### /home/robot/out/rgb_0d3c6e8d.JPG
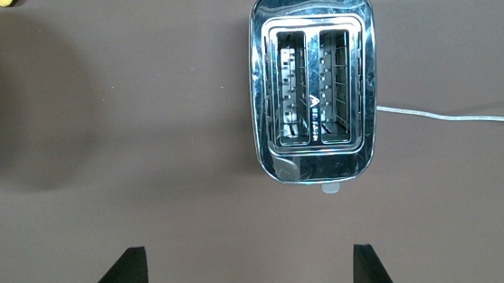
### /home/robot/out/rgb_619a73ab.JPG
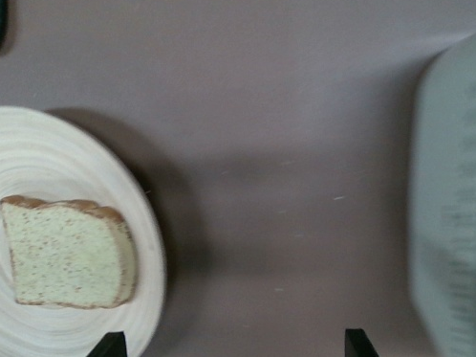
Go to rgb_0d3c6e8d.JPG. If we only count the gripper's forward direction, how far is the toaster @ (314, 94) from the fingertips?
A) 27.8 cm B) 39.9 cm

A

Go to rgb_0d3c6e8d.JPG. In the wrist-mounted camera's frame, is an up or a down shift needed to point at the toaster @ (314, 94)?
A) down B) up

B

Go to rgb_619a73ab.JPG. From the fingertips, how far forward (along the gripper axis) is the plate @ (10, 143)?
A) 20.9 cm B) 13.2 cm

A

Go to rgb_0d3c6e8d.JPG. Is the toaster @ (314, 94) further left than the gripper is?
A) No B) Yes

A

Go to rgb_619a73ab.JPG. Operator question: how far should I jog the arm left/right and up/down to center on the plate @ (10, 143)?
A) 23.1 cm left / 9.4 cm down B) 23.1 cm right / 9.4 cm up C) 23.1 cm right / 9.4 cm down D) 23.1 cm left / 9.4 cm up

D

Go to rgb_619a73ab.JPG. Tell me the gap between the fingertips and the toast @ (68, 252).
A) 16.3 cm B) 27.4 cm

B

